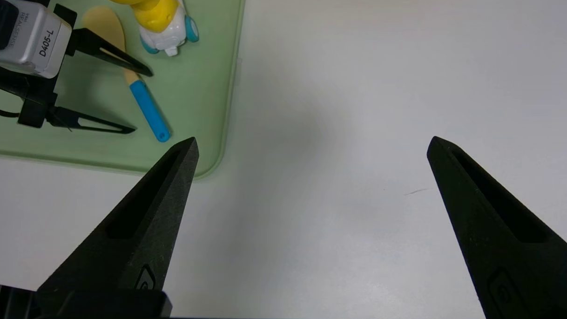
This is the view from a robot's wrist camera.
- If you stretched a string from pixel x=461, y=83 straight to pixel x=354, y=87, how long would it be (cm)? Number only.
= 10.7
- What is the true 3D distance from pixel x=6, y=276 to pixel x=384, y=47 (cm)? Number only.
= 48.4
- Which is nearer to the camera, would you say: pixel x=6, y=276 or pixel x=13, y=78?
= pixel x=13, y=78
- Under 20cm from the camera, pixel x=420, y=119? Write 1 for yes and 0 for no.
= 0
- Depth estimate for pixel x=206, y=240, please. Use cm. Number only.
= 31.5
- How far into the scene is pixel x=384, y=47, counting from the camera (cm)? Number only.
= 31.3
- Could you estimate how far pixel x=354, y=87 is from the camera (cm)? Number only.
= 31.2
- I'd like the distance from the camera to pixel x=461, y=83. Use cm. Number only.
= 30.1
